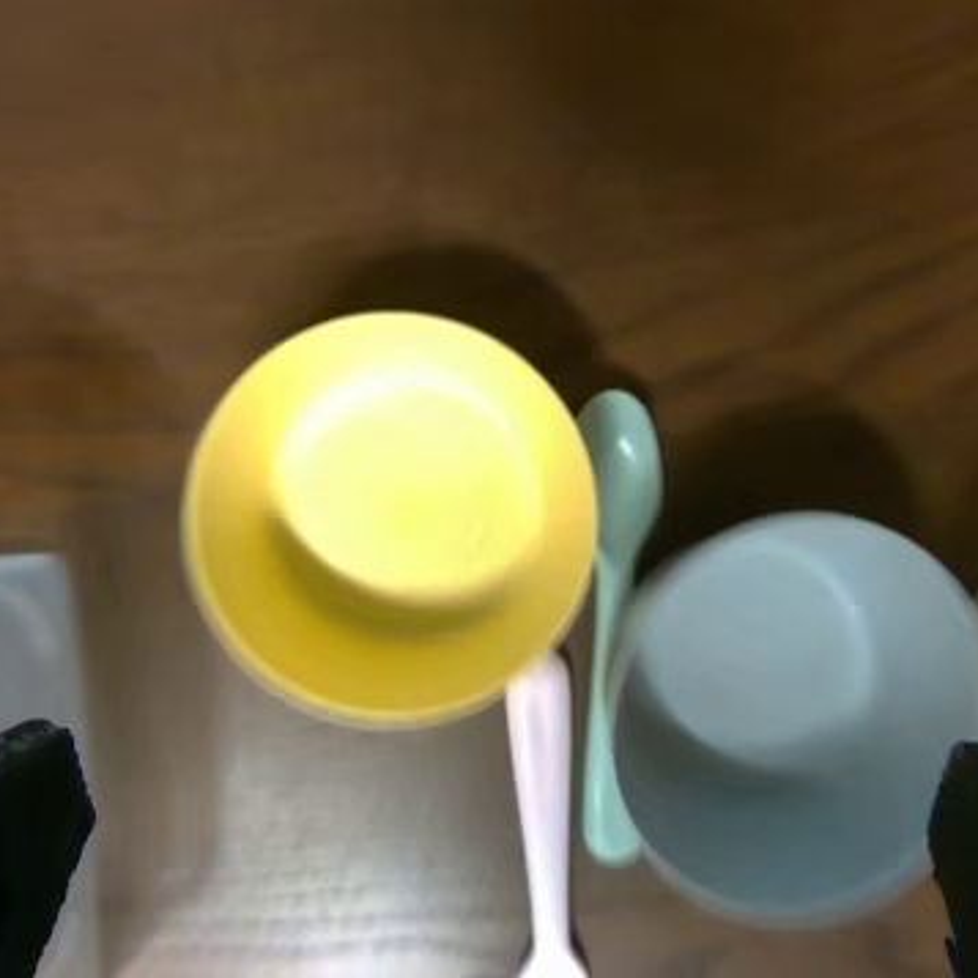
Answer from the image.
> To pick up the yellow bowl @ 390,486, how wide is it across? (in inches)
~4.7 inches.
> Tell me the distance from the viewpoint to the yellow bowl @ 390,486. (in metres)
~0.299 metres.
